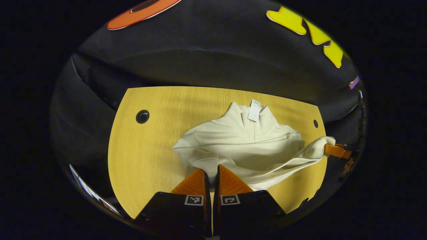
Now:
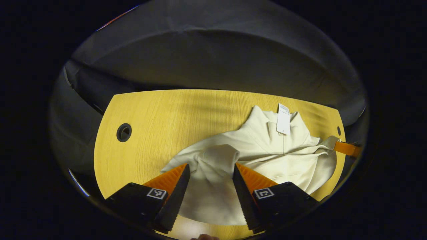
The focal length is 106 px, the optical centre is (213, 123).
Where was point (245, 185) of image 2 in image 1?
on the gripper
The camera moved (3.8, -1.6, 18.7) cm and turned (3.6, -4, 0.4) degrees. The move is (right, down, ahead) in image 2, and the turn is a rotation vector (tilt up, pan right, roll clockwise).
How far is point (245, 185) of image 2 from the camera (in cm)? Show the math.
In image 1: it moves with the camera, so can't triangulate
Estimated depth ≈ 8.8 cm
